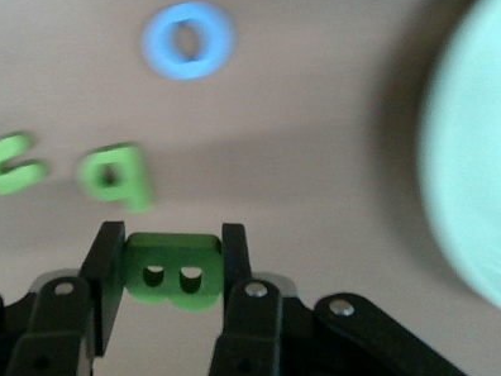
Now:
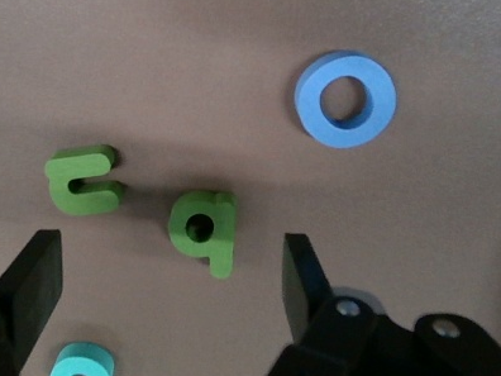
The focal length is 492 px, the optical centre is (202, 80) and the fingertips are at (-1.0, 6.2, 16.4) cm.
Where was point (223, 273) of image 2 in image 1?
[141, 208]
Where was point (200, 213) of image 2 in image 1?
[106, 162]
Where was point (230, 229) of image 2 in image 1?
[135, 170]
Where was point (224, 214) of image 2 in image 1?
[125, 158]
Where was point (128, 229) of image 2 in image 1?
[52, 192]
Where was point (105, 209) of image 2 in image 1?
[28, 181]
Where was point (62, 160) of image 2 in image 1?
out of view
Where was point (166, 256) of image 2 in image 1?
[92, 208]
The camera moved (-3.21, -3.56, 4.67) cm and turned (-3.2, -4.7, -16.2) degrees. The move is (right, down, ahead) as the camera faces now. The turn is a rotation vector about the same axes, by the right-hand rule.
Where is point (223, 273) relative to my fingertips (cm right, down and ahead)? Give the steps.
Same point in image 1: (141, 208)
Lens distortion: small
Without the rotation = (141, 208) rotated by (3.2, 4.7, 16.2) degrees = (153, 162)
Shift in y = 162 - 273 = -111 px
Pixels from centre = 162 - 80 = 82 px
Depth = (focal length * move down - pixels from centre * move ahead) / shift = (492 * (-3.56) - 82 * 4.67) / (-111) = (-1751.52 - 382.94) / (-111) = -2134.46 / (-111) = 19.2 cm
Right of the camera = (x - centre x) * depth / focal length = (223 - 202) * 19.2 / 492 = 0.8 cm
Down from the camera = (y - centre y) * depth / focal length = (273 - 80) * 19.2 / 492 = 7.5 cm
From the fingertips = (right, down, depth) - fingertips = (0.8, 7.5, 19.2) - (-1.0, 6.2, 16.4) = (1.8, 1.3, 2.8) cm
If I closed now, would that point be between the fingertips? no
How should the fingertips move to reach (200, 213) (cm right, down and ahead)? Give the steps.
Same point in image 1: (106, 162)
Lens distortion: small
Without the rotation = (106, 162) rotated by (3.2, 4.7, 16.2) degrees = (133, 110)
Shift in y = 110 - 213 = -103 px
Pixels from centre = 110 - 80 = 30 px
Depth = (focal length * move down - pixels from centre * move ahead) / shift = (492 * (-3.56) - 30 * 4.67) / (-103) = (-1751.52 - 140.1) / (-103) = -1891.62 / (-103) = 18.4 cm
Right of the camera = (x - centre x) * depth / focal length = (200 - 202) * 18.4 / 492 = -0.1 cm
Down from the camera = (y - centre y) * depth / focal length = (213 - 80) * 18.4 / 492 = 5.0 cm
From the fingertips = (right, down, depth) - fingertips = (-0.1, 5.0, 18.4) - (-1.0, 6.2, 16.4) = (0.9, -1.2, 2.0) cm
If I closed now, would that point be between the fingertips? no
